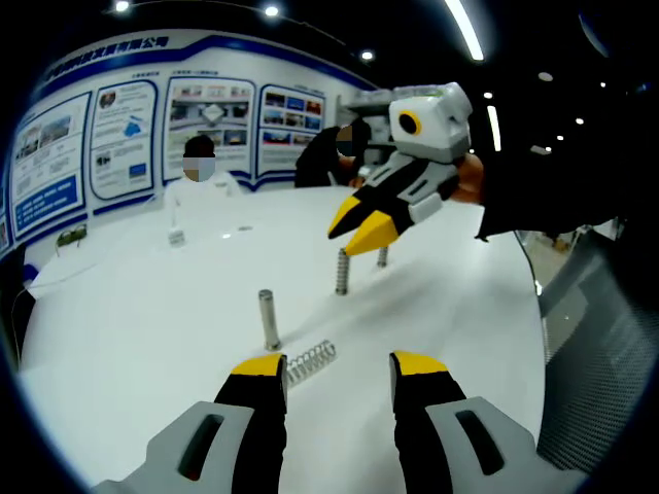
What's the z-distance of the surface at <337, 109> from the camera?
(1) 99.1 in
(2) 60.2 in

1

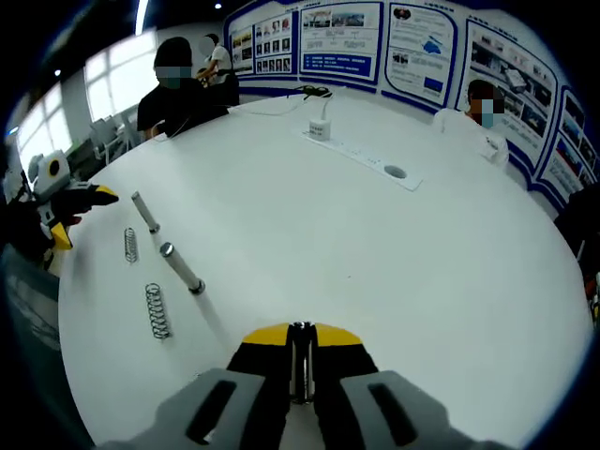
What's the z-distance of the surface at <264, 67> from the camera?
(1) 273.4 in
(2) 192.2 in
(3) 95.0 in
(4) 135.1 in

3

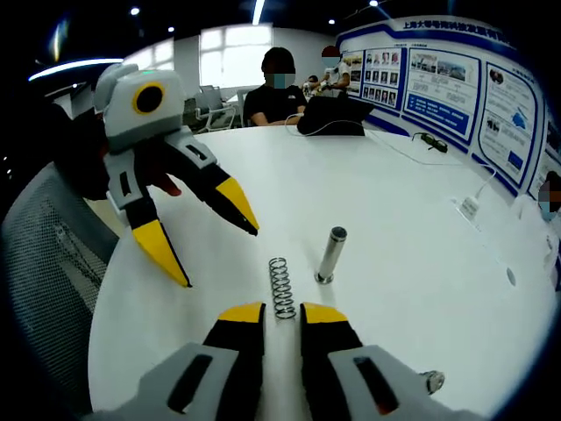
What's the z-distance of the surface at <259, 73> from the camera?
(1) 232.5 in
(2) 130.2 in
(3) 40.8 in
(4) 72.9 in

2

